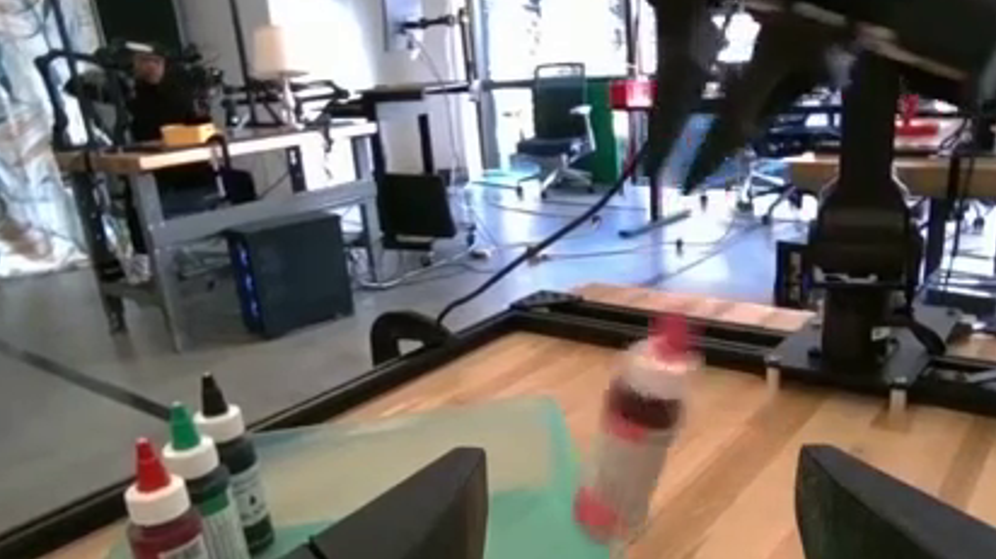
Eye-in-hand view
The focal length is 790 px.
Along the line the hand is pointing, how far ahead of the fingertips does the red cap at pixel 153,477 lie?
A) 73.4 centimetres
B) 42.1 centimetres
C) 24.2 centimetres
C)
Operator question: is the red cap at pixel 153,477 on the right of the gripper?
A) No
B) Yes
A)
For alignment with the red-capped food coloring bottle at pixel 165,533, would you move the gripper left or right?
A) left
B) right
A)
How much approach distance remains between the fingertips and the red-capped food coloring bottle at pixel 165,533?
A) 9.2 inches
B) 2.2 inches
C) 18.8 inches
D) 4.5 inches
A)
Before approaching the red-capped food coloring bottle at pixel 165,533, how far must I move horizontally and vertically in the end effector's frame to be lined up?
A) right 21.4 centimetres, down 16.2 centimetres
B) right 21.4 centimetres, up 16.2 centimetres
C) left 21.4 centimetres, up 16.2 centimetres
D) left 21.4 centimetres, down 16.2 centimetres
D)
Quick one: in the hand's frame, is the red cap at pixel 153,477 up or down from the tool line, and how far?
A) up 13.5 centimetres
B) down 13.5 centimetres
B)
